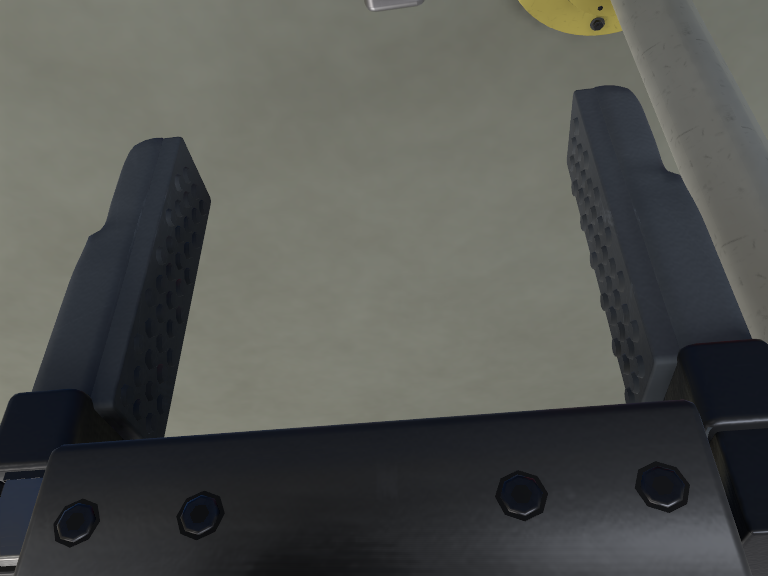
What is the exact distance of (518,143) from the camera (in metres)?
1.51

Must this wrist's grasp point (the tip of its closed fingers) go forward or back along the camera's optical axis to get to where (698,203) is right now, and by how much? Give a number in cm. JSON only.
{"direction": "forward", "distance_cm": 62.9}

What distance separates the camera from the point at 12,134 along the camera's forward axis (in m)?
1.47

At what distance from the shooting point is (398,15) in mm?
1268

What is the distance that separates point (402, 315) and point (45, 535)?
1.95 metres

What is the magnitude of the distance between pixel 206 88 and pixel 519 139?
0.67 m

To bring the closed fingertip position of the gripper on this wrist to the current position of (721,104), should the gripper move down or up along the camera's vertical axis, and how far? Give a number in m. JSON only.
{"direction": "up", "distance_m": 0.183}

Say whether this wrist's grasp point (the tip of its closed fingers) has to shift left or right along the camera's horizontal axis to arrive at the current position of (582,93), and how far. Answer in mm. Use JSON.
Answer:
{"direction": "right", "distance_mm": 35}

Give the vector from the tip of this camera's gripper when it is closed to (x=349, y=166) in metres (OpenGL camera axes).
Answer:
(-0.077, 0.248, -1.429)

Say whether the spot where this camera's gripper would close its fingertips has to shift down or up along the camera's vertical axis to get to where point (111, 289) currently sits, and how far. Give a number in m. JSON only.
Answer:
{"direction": "down", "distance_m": 0.026}

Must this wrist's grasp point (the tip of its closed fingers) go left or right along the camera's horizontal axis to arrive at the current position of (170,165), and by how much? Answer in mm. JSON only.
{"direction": "left", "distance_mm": 36}

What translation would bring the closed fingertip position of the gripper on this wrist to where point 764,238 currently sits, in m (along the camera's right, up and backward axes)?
(0.373, 0.022, -0.546)

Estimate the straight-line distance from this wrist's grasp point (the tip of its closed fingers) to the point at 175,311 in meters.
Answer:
0.05

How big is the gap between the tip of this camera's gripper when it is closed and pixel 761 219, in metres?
0.67

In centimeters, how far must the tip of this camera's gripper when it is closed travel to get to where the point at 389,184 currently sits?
148.9

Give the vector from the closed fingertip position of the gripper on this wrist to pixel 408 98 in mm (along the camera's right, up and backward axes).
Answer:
(51, 362, -1285)

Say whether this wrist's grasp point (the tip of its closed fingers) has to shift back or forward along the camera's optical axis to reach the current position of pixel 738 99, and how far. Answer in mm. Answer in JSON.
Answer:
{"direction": "forward", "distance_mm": 666}

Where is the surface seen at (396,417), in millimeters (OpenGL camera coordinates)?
(46, -472, -2513)

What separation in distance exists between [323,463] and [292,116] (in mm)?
1438

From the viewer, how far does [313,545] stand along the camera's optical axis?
0.214ft
